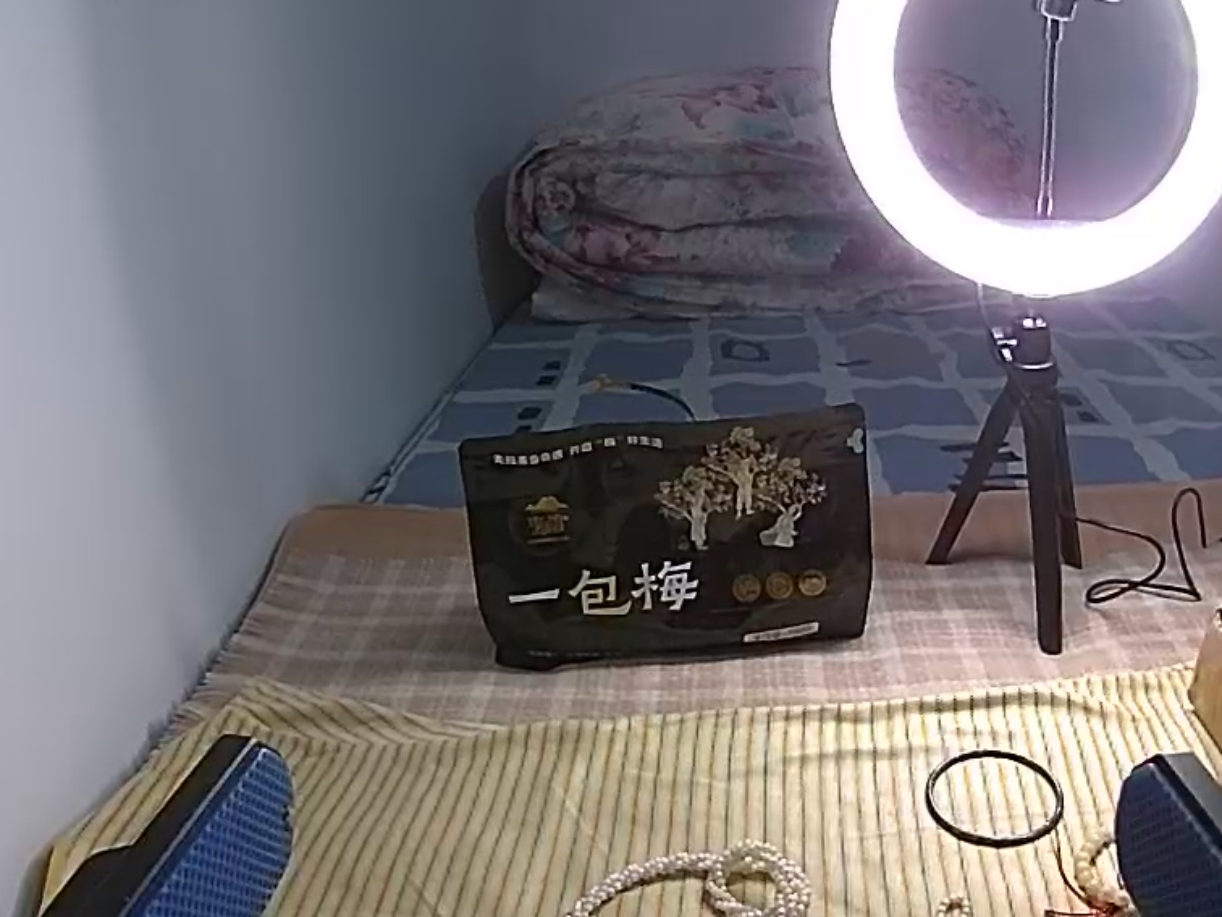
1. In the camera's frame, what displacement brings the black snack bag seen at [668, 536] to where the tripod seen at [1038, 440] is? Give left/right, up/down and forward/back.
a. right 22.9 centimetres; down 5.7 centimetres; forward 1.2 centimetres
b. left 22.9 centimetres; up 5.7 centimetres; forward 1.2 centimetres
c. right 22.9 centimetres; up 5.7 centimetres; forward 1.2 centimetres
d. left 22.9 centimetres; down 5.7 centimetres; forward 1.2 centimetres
c. right 22.9 centimetres; up 5.7 centimetres; forward 1.2 centimetres
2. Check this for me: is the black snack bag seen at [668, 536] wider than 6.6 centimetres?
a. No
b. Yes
b. Yes
